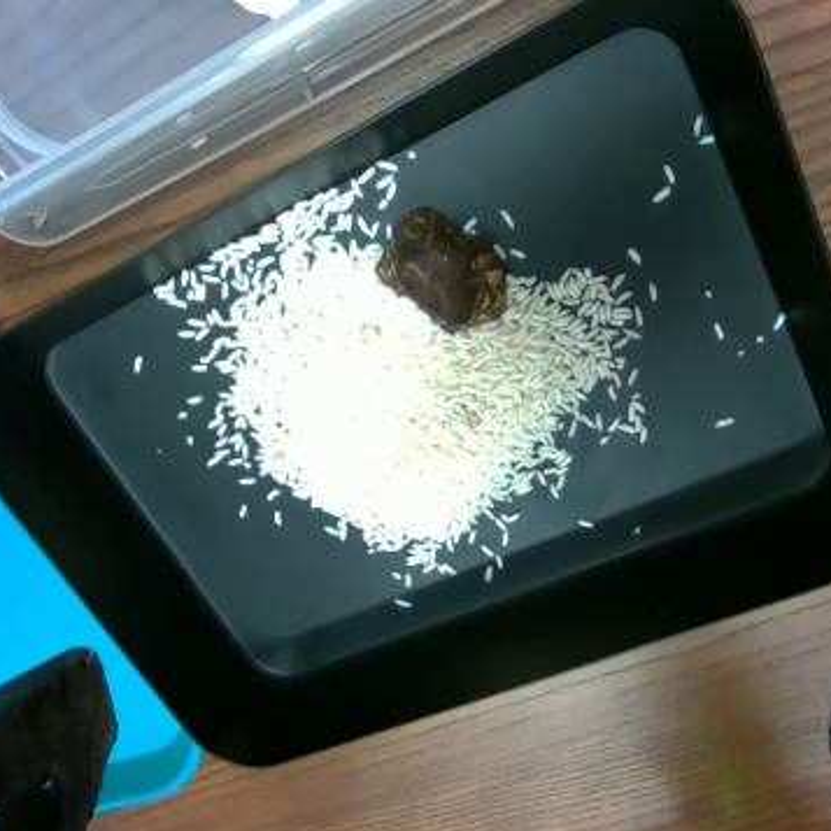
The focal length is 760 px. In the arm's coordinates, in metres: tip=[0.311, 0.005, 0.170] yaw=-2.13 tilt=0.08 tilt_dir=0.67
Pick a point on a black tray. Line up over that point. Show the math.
Black tray: pixel (266, 636)
Spot straight below the gripper: (510, 318)
Error right in the image ≈ -0.100 m
Error up in the image ≈ -0.143 m
Image right, in the arm's axes = (cos(yaw), sin(yaw)) = (cos(-2.13), sin(-2.13)) = (-0.531, -0.848)
Image up, in the arm's axes = (-sin(yaw), cos(yaw)) = (0.848, -0.531)
Move = error right × image right + error up × image up = -0.100 × (-0.531, -0.848) + (-0.143) × (0.848, -0.531) = (-0.068, 0.161) m
Goal = tip + move = (0.311, 0.005) + (-0.068, 0.161) = (0.243, 0.166) m
Distance to move = √((-0.068)² + 0.161²) = 0.175 m
Lined up to begin with (within 0.02 m)? 0.175 ≥ 0.02, so no
